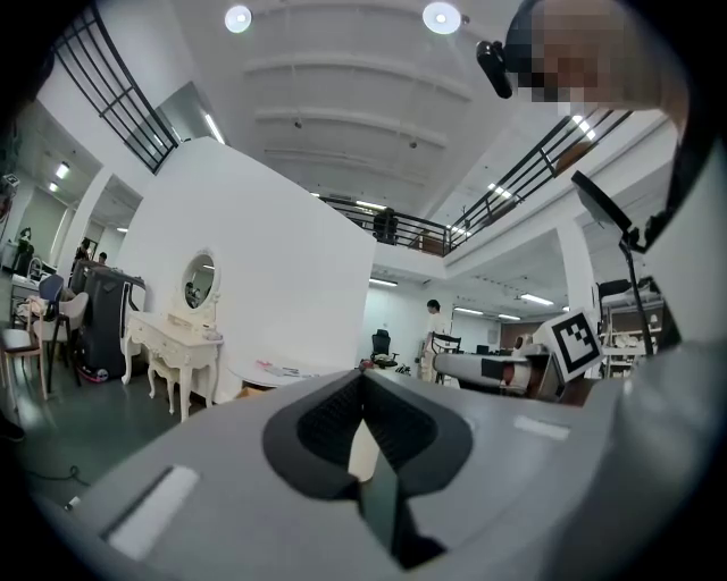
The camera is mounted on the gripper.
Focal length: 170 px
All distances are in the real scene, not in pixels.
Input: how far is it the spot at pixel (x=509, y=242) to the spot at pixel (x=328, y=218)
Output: about 2.30 meters
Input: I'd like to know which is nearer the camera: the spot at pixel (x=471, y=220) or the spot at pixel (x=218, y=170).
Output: the spot at pixel (x=218, y=170)
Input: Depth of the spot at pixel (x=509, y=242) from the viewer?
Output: about 1.82 meters
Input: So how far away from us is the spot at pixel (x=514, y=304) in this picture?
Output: about 4.71 meters
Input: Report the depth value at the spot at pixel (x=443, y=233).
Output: about 3.77 meters
